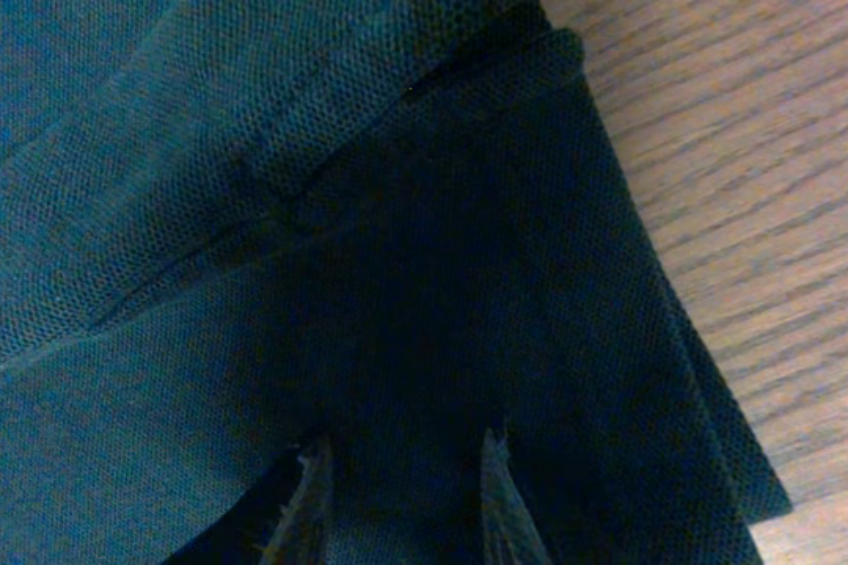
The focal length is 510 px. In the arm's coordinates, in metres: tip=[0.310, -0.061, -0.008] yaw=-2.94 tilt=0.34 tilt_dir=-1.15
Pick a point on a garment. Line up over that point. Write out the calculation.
Garment: at (275, 220)
Where the gripper would land: (408, 458)
Gap right in the image ≈ -0.024 m
Gap up in the image ≈ 0.046 m
Image right, in the arm's axes = (cos(yaw), sin(yaw)) = (cos(-2.94), sin(-2.94)) = (-0.980, -0.200)
Image up, in the arm's axes = (-sin(yaw), cos(yaw)) = (0.200, -0.980)
Move = gap right · image right + gap up · image up = -0.024 · (-0.980, -0.200) + 0.046 · (0.200, -0.980) = (0.033, -0.040) m
New position = tip + move = (0.310, -0.061) + (0.033, -0.040) = (0.343, -0.101) m
Length of the move = √(0.033² + (-0.040)²) = 0.052 m
Lined up already (within 0.02 m)? 0.052 ≥ 0.02, so no
